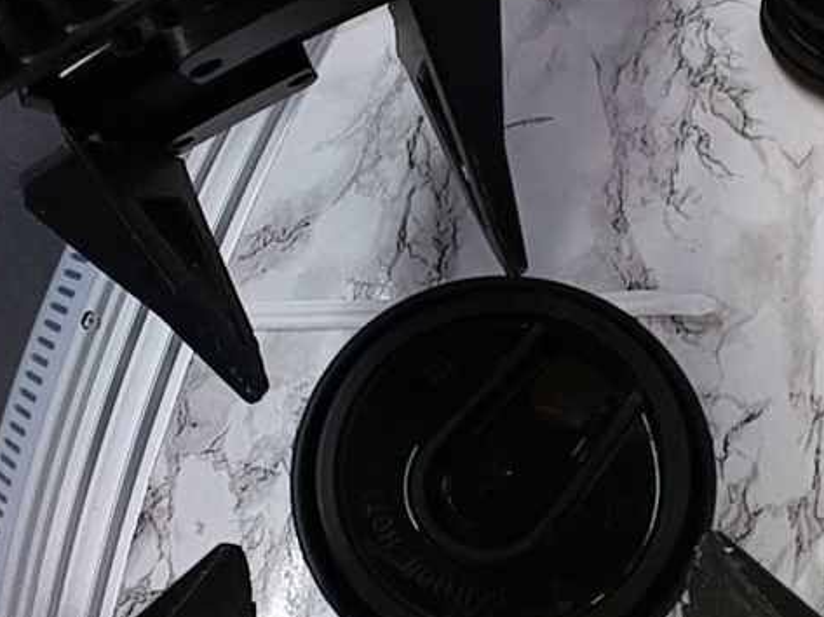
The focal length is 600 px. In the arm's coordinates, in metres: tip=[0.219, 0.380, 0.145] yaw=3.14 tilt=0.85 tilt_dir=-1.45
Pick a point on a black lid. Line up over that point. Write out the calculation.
Black lid: at (504, 467)
Spot straight below the gripper: (475, 578)
Offset right in the picture ≈ 0.006 m
Offset up in the picture ≈ 0.020 m
Picture right, in the arm's axes = (cos(yaw), sin(yaw)) = (cos(3.14), sin(3.14)) = (-1.000, 0.002)
Picture up, in the arm's axes = (-sin(yaw), cos(yaw)) = (-0.002, -1.000)
Move = offset right × picture right + offset up × picture up = 0.006 × (-1.000, 0.002) + 0.020 × (-0.002, -1.000) = (-0.006, -0.020) m
Goal = tip + move = (0.219, 0.380) + (-0.006, -0.020) = (0.213, 0.360) m
Distance to move = √((-0.006)² + (-0.020)²) = 0.021 m
Lined up to begin with (within 0.02 m)? 0.021 ≥ 0.02, so no
